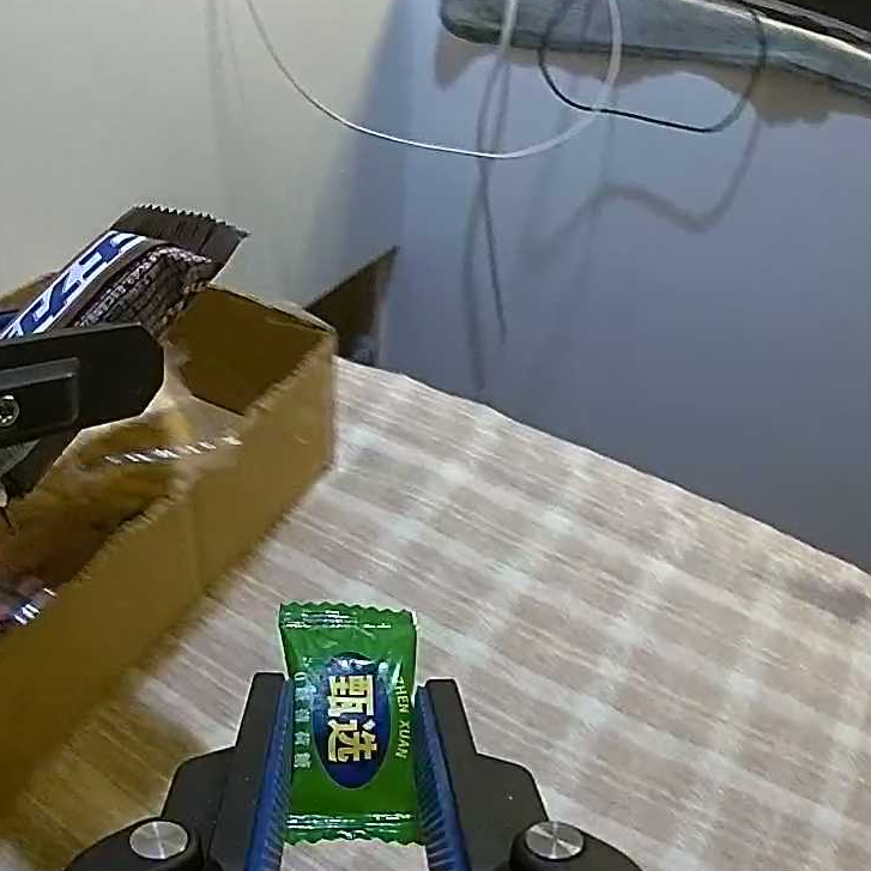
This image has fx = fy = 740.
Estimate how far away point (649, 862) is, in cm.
19.4
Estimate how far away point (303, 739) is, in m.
0.114
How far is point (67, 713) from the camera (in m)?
0.215
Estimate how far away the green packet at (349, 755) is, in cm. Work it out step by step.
Actual size ≈ 3.9 cm
Edge pixels: (347, 607), (351, 838)
Size in pixels = sqrt((351 - 347)^2 + (838 - 607)^2) = 231 px
Distance from the camera = focal length * actual size / size in pixels = 740 * 3.9 / 231 = 12.5 cm
